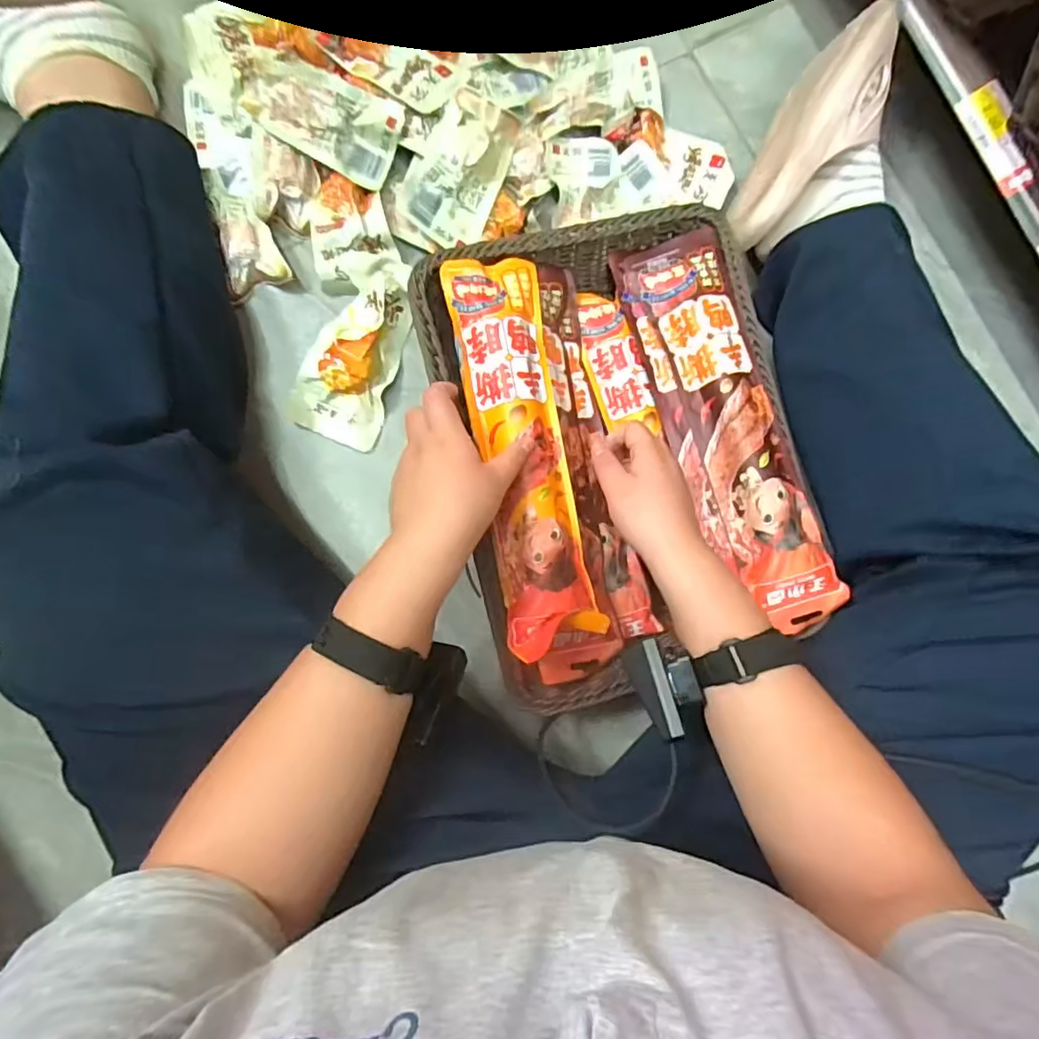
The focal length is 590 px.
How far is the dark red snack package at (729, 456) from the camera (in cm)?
51.5
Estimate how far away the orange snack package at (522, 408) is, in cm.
46.4
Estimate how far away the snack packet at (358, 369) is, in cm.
54.0
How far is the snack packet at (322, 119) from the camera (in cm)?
52.2
